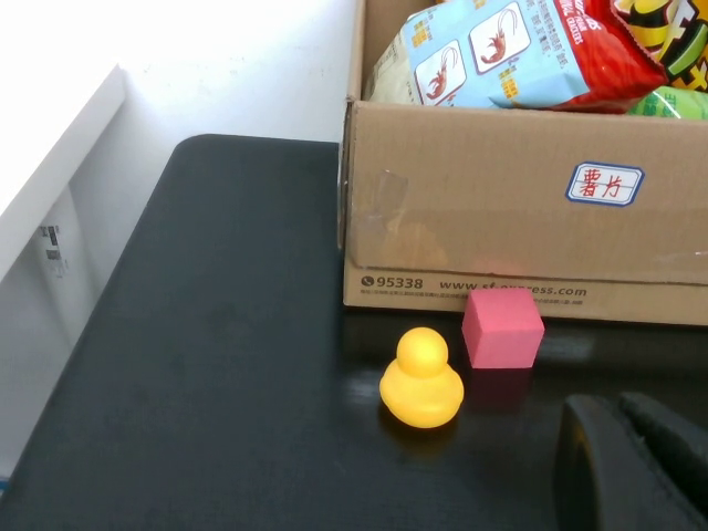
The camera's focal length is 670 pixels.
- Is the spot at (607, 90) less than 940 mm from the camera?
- yes
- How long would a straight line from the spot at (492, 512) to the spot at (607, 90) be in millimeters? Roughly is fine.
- A straight line from the spot at (492, 512) to the spot at (607, 90) would be 238 mm long.
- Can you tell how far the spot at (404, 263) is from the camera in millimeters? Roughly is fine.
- Relative to the camera, the spot at (404, 263) sits at a depth of 422 mm.
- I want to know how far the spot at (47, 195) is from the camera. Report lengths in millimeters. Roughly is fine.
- The distance between the lens and the spot at (47, 195) is 526 mm.
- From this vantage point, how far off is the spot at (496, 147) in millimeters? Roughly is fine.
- The photo places the spot at (496, 147) at a depth of 360 mm.
